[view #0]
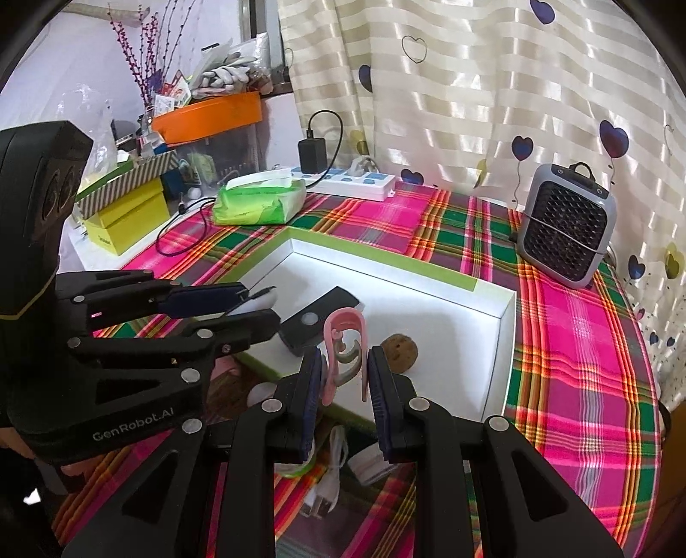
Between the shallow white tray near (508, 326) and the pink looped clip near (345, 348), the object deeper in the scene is the shallow white tray.
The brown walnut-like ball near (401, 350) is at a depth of 17.5 cm.
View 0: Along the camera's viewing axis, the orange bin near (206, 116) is 38.3 cm out.
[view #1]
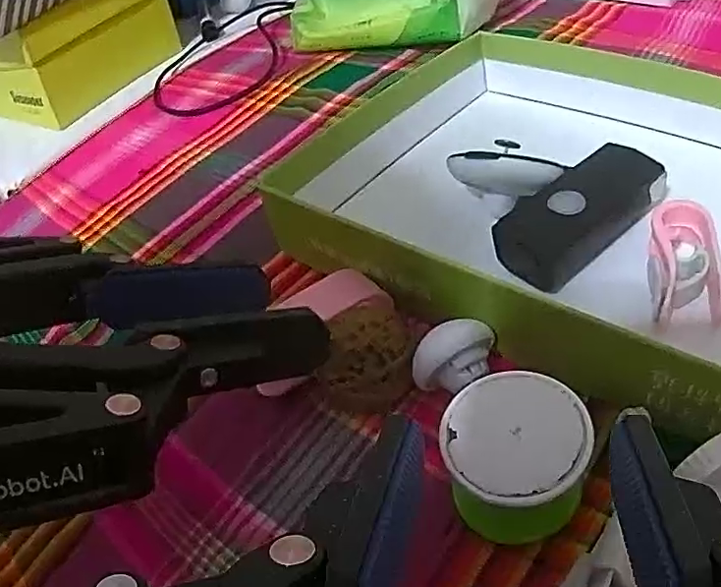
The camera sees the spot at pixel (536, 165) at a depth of 20.8 cm.
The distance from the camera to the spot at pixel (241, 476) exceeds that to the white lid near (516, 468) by 5.6 cm.
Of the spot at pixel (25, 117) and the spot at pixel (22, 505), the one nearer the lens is the spot at pixel (22, 505).
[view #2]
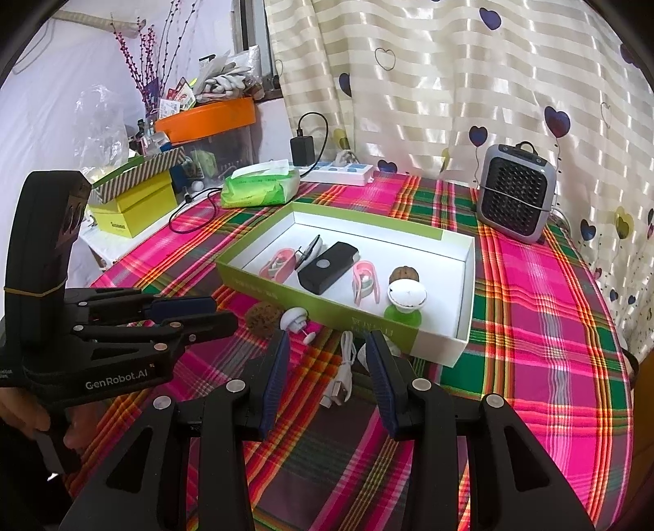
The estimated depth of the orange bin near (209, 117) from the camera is 44.1 cm.
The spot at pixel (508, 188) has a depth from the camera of 27.4 cm.
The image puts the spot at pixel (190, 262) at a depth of 31.2 cm.
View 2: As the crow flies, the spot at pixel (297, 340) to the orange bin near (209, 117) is 53.1 cm.
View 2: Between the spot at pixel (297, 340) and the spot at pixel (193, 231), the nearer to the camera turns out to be the spot at pixel (297, 340).
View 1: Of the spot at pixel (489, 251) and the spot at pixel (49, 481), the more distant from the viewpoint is the spot at pixel (489, 251).
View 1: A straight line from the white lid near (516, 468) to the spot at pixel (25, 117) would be 56.1 cm long.
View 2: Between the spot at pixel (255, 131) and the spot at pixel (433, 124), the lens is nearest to the spot at pixel (433, 124).
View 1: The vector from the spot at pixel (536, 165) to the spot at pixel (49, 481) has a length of 18.3 cm.
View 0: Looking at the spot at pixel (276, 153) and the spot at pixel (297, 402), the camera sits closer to the spot at pixel (297, 402).
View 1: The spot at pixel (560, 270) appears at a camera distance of 18.4 cm.
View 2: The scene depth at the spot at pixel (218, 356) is 19.5 cm.
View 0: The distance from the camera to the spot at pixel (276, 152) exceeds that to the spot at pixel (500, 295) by 38.9 cm.
